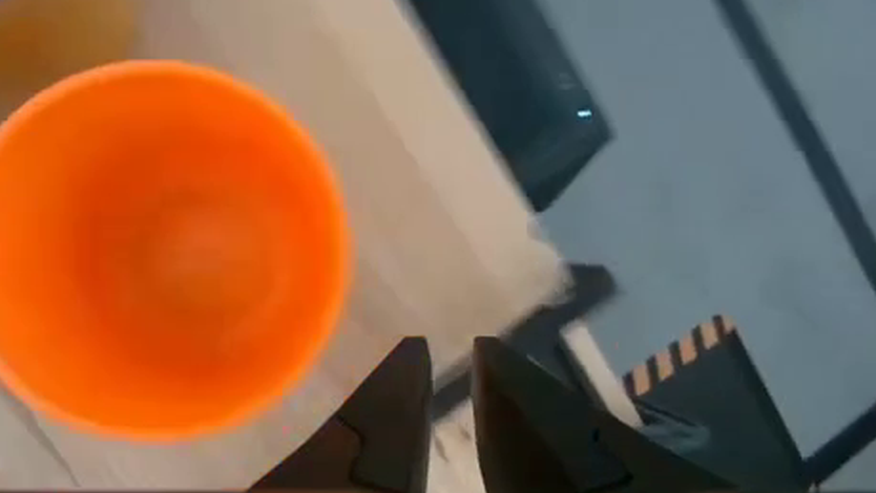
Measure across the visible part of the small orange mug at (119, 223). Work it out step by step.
Physical size ≈ 8.1 cm
Edges: (37, 407), (191, 65)
Size in the image = √((191 - 37)² + (407 - 65)²) = 375 px
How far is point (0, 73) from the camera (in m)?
0.21
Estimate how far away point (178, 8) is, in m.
0.22
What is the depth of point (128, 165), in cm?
15.8
